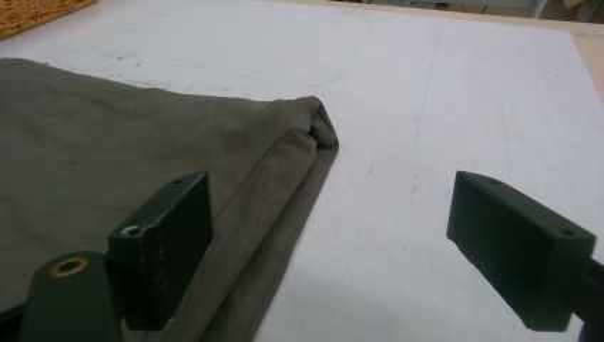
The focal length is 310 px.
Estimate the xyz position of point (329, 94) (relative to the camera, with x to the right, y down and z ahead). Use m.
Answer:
(0.023, -0.061, 0.252)

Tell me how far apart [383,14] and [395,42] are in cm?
7.8

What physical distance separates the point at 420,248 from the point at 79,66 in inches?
13.95

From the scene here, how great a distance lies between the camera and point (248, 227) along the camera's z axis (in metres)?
0.147

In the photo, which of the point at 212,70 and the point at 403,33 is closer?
the point at 212,70

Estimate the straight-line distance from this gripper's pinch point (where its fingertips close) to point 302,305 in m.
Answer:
0.057

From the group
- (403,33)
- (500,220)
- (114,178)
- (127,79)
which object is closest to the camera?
(500,220)

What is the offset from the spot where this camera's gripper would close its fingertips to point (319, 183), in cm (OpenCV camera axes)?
(0.2, 0.1, 7.0)

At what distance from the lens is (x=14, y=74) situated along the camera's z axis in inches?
10.45

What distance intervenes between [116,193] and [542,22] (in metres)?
0.450

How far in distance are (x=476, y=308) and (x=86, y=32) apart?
478 mm

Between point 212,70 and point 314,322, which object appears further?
point 212,70

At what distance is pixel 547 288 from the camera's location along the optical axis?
67 millimetres

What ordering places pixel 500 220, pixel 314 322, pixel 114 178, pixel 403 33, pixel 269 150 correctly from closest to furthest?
1. pixel 500 220
2. pixel 314 322
3. pixel 269 150
4. pixel 114 178
5. pixel 403 33

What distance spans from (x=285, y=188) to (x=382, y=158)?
2.77 inches

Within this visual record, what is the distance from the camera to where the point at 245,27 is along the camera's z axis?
36.2 centimetres

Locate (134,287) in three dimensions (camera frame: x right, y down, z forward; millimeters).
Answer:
(-36, 25, 66)

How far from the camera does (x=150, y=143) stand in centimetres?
20.6

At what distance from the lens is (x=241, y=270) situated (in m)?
0.137

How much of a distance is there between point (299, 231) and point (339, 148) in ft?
0.226

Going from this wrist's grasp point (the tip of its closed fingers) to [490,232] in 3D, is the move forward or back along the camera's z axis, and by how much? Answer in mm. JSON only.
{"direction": "back", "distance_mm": 31}

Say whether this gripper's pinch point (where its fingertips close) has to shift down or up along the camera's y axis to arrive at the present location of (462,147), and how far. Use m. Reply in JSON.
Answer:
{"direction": "up", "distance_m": 0.021}

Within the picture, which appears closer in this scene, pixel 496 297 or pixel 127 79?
pixel 496 297

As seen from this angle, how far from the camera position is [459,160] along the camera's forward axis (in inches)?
7.59

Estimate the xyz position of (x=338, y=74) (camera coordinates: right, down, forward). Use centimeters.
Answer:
(3.2, -8.5, 27.5)

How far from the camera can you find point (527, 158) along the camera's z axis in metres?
0.191

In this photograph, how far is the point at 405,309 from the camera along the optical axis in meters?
0.131
